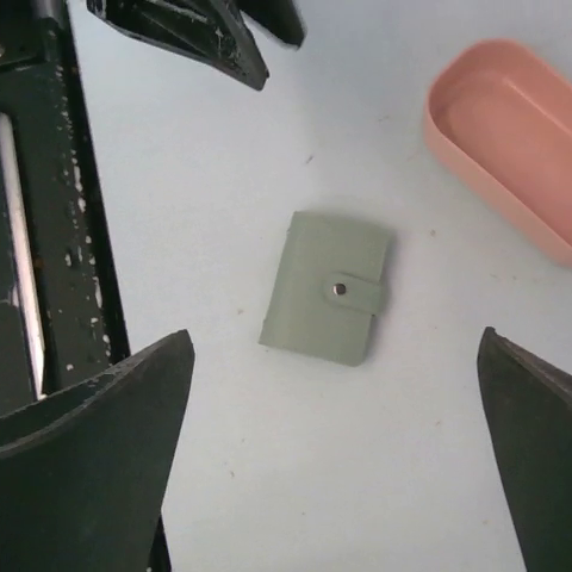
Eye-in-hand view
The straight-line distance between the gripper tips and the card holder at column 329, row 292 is 23.6 centimetres.
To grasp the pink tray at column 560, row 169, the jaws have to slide right.
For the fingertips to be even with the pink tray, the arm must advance 24.9 centimetres.
